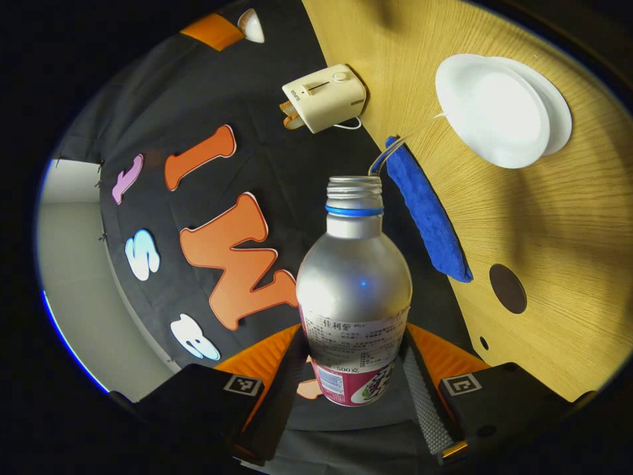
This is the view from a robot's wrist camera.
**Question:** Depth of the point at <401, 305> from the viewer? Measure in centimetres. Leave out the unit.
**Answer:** 9.0

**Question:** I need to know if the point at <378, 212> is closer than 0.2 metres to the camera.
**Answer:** yes

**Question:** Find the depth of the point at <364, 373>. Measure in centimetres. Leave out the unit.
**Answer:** 9.7

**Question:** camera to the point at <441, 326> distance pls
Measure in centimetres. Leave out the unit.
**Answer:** 49.0

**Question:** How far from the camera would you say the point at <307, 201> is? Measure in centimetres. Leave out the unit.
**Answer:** 55.5

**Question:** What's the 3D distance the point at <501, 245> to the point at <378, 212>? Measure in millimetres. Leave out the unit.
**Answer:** 247

